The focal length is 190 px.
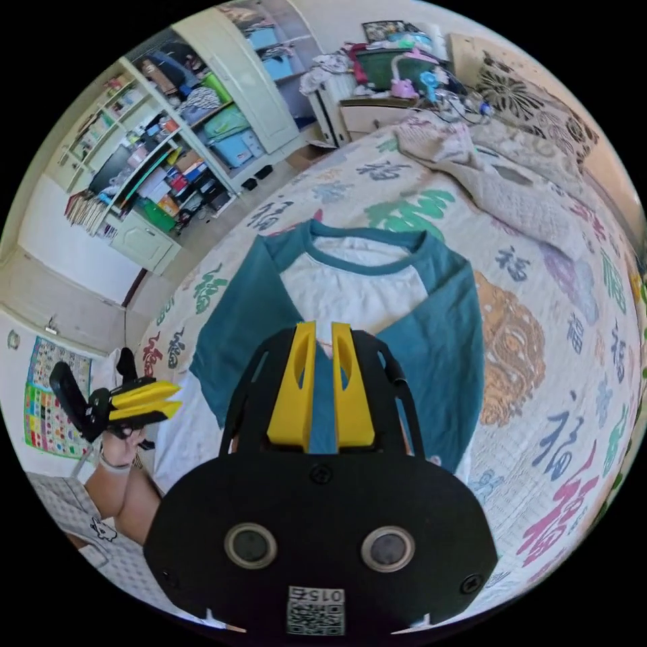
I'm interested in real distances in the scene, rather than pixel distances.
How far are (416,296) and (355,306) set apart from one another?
86mm

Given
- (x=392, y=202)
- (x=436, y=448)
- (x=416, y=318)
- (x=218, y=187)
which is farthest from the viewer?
(x=218, y=187)

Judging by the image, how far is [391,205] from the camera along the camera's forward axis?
11.35 inches

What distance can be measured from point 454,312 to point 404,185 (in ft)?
0.97

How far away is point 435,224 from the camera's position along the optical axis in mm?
259

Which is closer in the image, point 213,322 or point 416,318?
point 416,318

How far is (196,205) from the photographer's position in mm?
1709

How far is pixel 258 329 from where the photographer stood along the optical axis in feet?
0.94

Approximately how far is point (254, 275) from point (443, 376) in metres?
0.34

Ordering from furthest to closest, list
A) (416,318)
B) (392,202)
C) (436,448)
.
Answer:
1. (392,202)
2. (416,318)
3. (436,448)

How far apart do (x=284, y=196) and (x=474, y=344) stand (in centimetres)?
51.4

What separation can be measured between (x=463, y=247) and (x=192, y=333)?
0.54m

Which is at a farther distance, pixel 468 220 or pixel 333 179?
pixel 333 179

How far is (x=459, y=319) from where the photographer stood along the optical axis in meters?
0.20

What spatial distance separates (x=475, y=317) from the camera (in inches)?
7.59

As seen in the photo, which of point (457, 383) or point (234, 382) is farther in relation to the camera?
point (234, 382)

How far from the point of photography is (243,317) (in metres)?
0.31

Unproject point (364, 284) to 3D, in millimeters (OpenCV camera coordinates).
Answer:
(59, -63, 264)

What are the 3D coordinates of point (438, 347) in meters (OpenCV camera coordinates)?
(0.138, 0.023, 0.203)

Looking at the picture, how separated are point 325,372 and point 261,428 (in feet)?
0.56

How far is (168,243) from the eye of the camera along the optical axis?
143.6cm

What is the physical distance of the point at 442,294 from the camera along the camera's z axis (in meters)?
0.22

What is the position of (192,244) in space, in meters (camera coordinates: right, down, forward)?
(-1.297, -0.813, 1.488)
